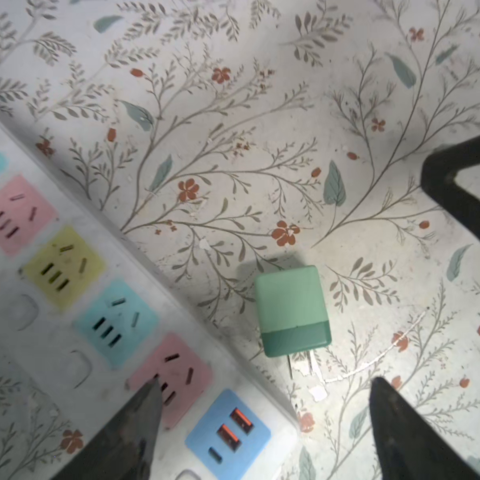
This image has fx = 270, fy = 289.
A lid slides in horizontally and hides the power strip only after hiding the green plug. From which side of the image does it enter: right or left?
right
If the image were rotated a full 360 degrees, which side would the power strip be on, left or right?
left
